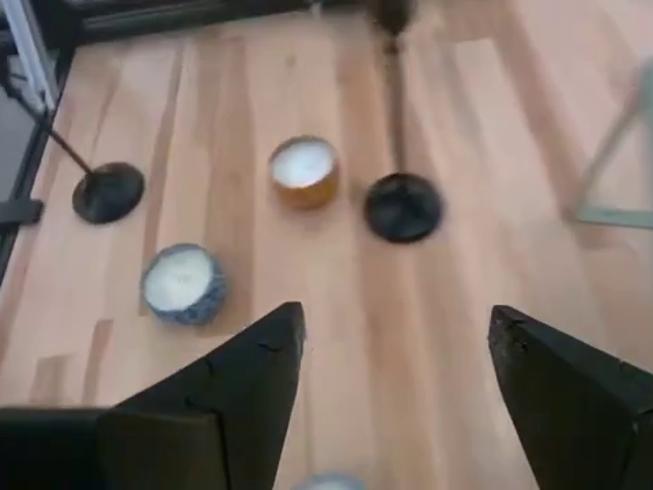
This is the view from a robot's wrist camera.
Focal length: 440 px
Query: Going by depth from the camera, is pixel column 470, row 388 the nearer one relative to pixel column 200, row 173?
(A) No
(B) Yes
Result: B
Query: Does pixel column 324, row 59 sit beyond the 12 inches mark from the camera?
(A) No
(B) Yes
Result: B
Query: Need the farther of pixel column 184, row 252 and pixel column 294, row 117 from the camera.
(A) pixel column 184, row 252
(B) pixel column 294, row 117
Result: B
